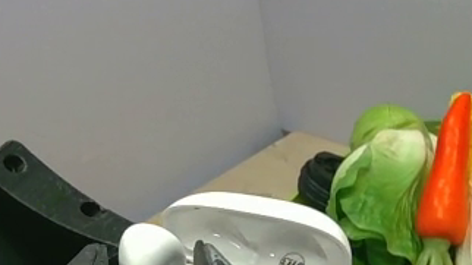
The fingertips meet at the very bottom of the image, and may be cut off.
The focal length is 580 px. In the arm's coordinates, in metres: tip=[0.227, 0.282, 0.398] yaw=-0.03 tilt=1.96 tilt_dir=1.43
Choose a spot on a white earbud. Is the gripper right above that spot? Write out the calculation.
White earbud: pixel (150, 251)
Where the gripper would land: (148, 255)
Error right in the image ~ 0.001 m
Error up in the image ~ -0.003 m
Image right, in the arm's axes = (cos(yaw), sin(yaw)) = (cos(-0.03), sin(-0.03)) = (1.000, -0.030)
Image up, in the arm's axes = (-sin(yaw), cos(yaw)) = (0.030, 1.000)
Move = error right * image right + error up * image up = 0.001 * (1.000, -0.030) + (-0.003) * (0.030, 1.000) = (0.001, -0.003) m
Goal = tip + move = (0.227, 0.282) + (0.001, -0.003) = (0.228, 0.279) m
Length of the move = sqrt(0.001**2 + (-0.003)**2) = 0.003 m
Lined up (within 0.02 m)? 0.003 < 0.02, so yes
